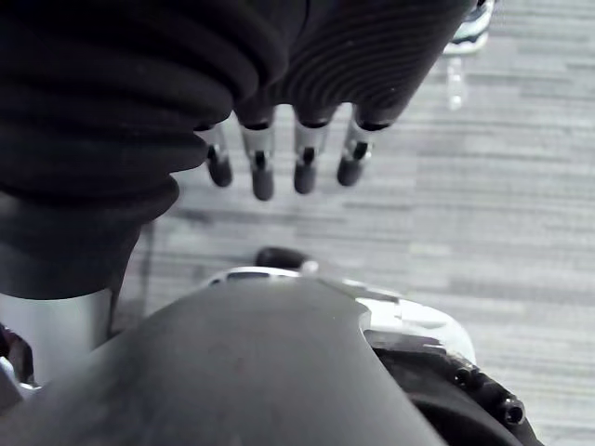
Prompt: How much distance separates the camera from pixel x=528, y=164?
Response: Around 53.8 centimeters.

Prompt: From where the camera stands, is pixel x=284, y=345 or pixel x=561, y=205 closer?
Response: Pixel x=284, y=345.

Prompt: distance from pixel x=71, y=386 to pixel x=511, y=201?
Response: Around 67.5 centimeters.

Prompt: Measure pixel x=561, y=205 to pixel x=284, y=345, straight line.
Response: Around 70.0 centimeters.

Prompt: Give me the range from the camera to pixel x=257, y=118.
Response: Around 14.0 centimeters.

